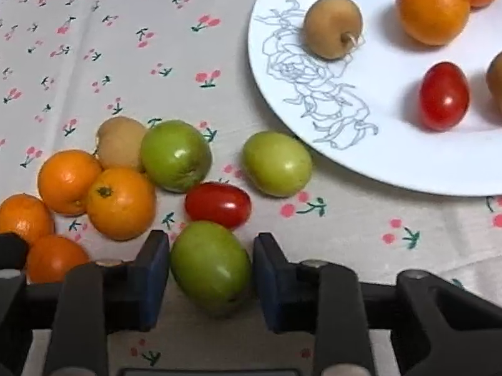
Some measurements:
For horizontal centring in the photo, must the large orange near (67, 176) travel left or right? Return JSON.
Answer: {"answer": "right"}
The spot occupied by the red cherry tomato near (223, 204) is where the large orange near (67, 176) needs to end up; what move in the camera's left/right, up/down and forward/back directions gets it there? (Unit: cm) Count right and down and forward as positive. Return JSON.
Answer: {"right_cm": 7.0, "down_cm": 0.8, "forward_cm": -2.8}
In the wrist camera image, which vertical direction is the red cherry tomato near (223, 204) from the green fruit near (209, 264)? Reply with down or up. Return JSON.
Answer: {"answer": "up"}
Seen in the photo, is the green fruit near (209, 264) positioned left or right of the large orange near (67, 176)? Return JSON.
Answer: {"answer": "right"}
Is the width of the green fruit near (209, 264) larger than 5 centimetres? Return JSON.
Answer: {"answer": false}
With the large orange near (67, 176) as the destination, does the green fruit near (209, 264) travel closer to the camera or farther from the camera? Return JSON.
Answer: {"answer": "farther"}
